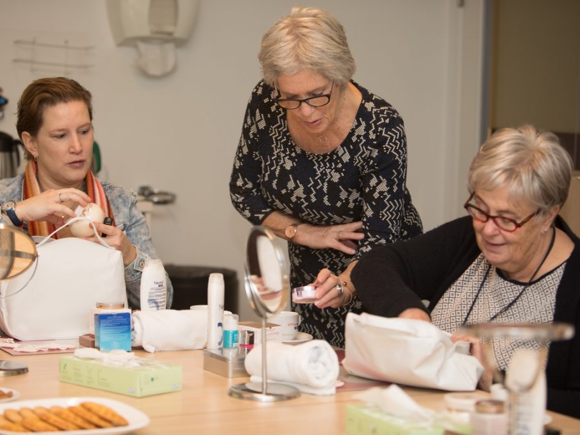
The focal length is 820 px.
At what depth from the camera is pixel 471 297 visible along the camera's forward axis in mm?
1824

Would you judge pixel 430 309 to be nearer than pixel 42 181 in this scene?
Yes

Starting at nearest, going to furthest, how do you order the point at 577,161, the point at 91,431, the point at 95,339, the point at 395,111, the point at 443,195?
1. the point at 91,431
2. the point at 95,339
3. the point at 395,111
4. the point at 577,161
5. the point at 443,195

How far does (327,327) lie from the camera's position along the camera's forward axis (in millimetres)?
2436

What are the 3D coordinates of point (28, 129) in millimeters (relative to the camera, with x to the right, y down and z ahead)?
(-772, -259, 2400)

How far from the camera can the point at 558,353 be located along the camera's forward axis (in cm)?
161

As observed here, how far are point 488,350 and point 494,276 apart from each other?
30.8 inches

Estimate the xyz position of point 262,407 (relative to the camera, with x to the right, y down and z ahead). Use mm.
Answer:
(-47, 326, 1397)

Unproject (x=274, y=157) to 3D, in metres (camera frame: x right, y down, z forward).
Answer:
(-0.04, -0.18, 2.40)

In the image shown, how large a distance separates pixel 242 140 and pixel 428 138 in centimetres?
266

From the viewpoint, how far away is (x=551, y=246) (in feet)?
5.71

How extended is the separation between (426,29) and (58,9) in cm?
214

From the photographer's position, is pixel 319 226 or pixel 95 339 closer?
pixel 95 339

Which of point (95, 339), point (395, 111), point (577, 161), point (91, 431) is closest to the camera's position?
point (91, 431)

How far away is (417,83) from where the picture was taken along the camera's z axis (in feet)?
16.1

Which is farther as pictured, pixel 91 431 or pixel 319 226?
pixel 319 226

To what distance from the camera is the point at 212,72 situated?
4.44m

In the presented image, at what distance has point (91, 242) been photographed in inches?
83.4

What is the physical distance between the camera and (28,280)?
1.89 metres

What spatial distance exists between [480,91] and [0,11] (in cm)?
261

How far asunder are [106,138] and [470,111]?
2.08 m

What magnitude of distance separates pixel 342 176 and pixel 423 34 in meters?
2.84

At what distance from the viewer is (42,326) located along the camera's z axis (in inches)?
77.9
